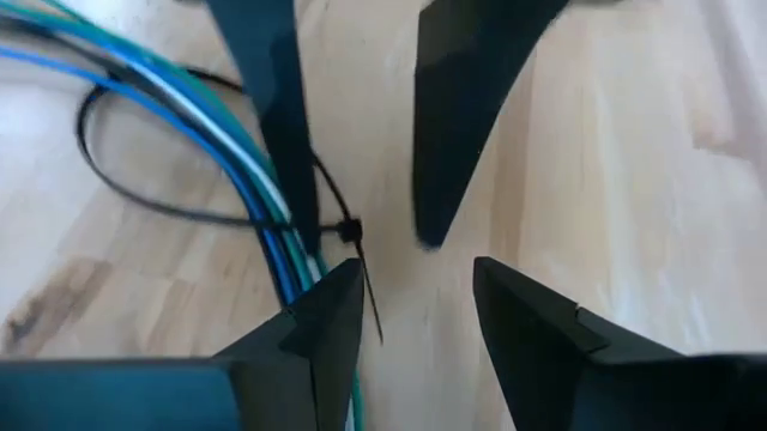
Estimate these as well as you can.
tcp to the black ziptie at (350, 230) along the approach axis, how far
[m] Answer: Roughly 0.024 meters ahead of the tips.
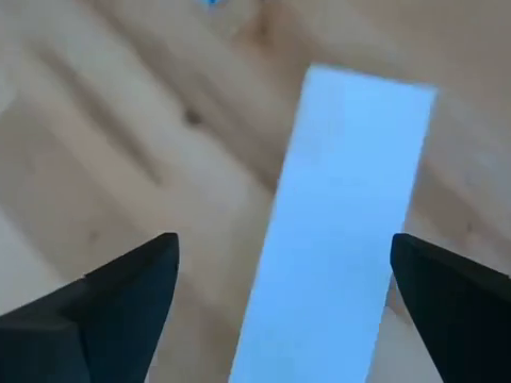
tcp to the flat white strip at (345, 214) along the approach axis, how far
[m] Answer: Roughly 0.032 meters ahead of the tips.
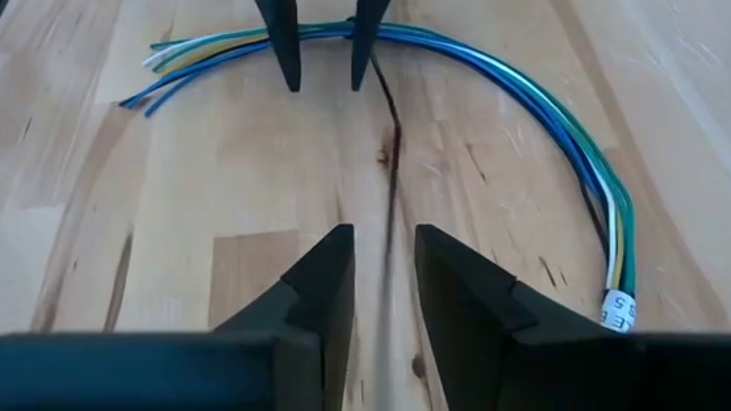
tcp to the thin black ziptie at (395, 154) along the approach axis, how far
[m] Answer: Roughly 0.128 meters ahead of the tips.
